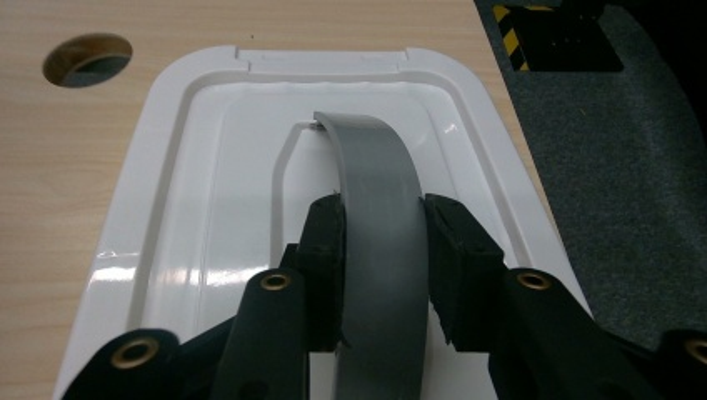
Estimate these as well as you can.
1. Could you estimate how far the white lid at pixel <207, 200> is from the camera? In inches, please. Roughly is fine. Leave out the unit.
7
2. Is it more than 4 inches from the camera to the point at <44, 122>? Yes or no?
yes
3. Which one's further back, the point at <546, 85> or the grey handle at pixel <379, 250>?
point at <546, 85>
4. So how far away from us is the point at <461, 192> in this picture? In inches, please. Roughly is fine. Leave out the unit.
7
